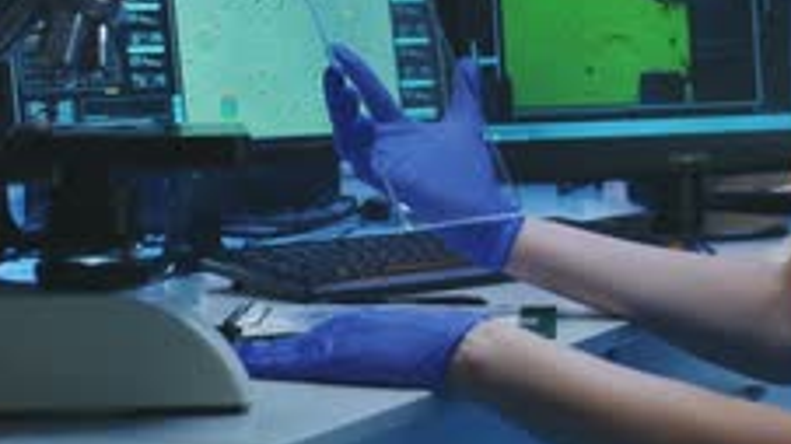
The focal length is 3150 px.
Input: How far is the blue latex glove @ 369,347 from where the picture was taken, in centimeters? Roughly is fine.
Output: 263 cm
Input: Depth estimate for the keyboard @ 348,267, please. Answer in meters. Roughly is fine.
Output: 3.05 m
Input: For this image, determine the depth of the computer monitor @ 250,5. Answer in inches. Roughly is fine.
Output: 132 in
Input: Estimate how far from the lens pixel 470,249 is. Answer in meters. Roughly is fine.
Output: 3.07 m
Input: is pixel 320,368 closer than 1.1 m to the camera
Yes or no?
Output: no
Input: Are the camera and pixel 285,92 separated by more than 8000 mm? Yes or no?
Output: no
